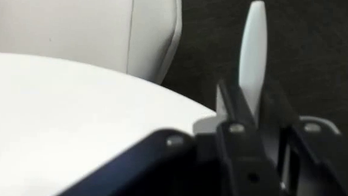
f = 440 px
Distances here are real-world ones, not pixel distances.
Please estimate how far the point at column 44, row 117 lies from the point at column 332, row 191. Reply in plain English.
Just about 40.1 centimetres.
Quick one: the point at column 332, row 191 or the point at column 204, row 145, which is farther out from the camera? Reply in plain English.
The point at column 204, row 145 is deeper.
camera to the point at column 100, row 130 distance pls
Reply in plain English.
Approximately 45.8 centimetres.
How far away does the point at column 5, row 93 sit from the point where this was shot? Reply in plain English.
That's 47.9 centimetres.
